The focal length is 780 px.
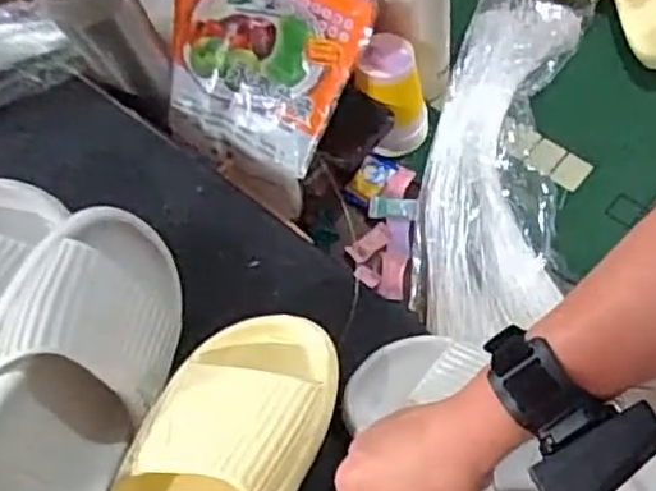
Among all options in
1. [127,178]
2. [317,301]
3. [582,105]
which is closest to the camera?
[317,301]

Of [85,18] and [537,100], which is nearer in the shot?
[85,18]

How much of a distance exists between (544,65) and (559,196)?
0.16m

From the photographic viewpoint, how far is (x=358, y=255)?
724 mm

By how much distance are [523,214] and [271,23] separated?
0.27 meters

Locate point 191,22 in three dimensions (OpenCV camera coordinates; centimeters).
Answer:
(-10.9, -19.0, 72.2)

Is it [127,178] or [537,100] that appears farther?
[537,100]

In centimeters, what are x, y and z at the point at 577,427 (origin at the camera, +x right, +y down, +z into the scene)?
(12.6, 9.2, 37.5)

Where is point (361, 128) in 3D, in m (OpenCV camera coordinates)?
(0.034, -0.104, 0.710)

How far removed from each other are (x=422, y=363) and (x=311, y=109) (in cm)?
25.6

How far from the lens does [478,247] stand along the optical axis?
2.249 ft

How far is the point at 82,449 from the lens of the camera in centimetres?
50.3

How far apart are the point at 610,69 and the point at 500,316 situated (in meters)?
0.33

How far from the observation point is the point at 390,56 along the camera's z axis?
2.350 feet

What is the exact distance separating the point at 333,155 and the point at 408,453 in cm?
35.9

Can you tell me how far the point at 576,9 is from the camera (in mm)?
811

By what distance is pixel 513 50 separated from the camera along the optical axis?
31.12 inches

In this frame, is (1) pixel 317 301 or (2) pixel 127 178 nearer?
(1) pixel 317 301

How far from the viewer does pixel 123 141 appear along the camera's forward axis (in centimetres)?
68.3

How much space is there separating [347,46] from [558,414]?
0.39 m

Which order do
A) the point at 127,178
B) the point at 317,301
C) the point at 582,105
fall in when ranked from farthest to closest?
the point at 582,105, the point at 127,178, the point at 317,301

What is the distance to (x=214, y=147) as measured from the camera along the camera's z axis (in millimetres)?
738

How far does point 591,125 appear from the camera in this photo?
769mm
